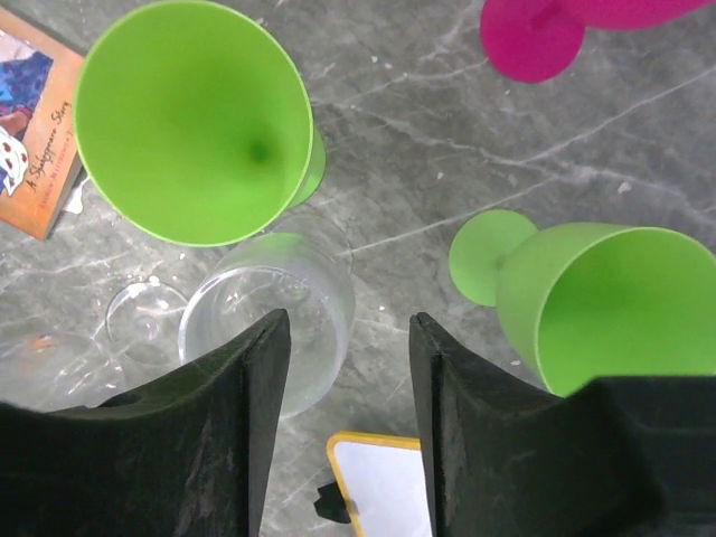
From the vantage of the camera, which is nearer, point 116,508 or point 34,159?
point 116,508

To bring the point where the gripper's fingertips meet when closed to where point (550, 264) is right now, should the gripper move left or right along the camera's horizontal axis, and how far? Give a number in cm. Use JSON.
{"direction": "right", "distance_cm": 7.8}

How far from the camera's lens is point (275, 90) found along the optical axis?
0.630ft

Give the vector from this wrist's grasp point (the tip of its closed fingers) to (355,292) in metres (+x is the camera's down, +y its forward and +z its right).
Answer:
(0.004, 0.186, -0.005)

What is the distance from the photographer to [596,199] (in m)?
0.33

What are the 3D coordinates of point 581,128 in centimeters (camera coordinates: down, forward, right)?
(-10.0, 32.0, 15.7)

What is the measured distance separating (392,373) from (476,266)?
106 mm

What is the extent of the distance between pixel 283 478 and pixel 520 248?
273 mm

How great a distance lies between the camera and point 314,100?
0.31 m

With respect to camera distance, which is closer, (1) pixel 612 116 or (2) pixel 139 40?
(2) pixel 139 40

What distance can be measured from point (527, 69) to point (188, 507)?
0.33m

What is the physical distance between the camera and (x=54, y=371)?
0.34 meters

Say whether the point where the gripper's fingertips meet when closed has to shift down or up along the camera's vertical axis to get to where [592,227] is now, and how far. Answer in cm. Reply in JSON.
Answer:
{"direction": "up", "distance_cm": 3.3}

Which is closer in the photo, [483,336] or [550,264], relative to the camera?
[550,264]

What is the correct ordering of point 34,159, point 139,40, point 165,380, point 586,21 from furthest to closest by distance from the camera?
1. point 34,159
2. point 586,21
3. point 139,40
4. point 165,380

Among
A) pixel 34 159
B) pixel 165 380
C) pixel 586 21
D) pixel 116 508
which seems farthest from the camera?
pixel 34 159

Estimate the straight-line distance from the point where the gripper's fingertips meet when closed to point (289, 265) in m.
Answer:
0.03

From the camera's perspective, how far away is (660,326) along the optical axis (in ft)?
0.67

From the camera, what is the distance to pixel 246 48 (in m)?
0.17

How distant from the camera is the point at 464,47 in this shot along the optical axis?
1.003 ft

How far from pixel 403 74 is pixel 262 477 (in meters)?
0.28

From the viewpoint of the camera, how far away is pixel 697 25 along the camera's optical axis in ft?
1.01

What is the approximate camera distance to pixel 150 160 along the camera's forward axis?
18.8 centimetres

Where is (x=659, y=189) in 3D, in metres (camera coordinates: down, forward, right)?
(-0.057, 0.331, 0.223)

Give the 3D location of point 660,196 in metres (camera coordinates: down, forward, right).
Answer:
(-0.053, 0.332, 0.224)

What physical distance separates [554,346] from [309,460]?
0.22 m

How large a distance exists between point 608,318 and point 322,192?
0.656ft
